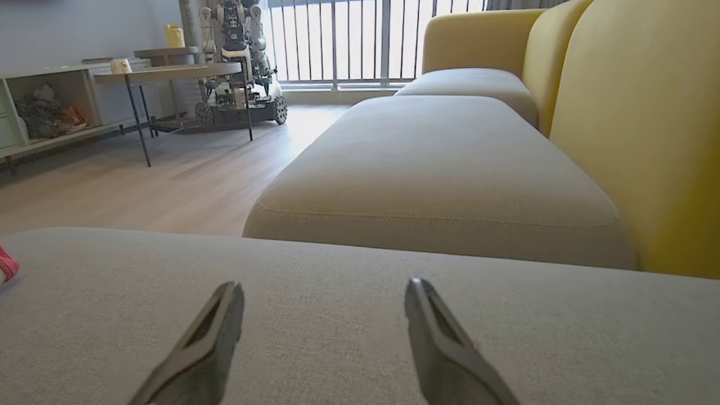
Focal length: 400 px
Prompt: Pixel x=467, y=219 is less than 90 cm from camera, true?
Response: Yes.

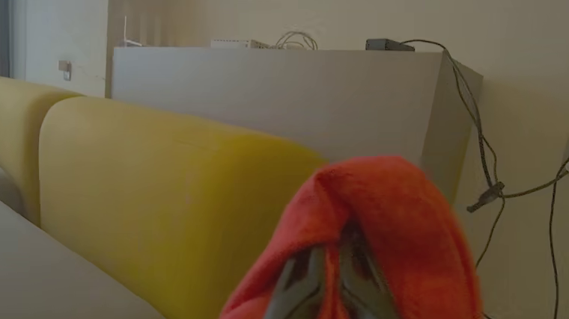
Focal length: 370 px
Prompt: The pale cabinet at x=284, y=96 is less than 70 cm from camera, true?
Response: No.

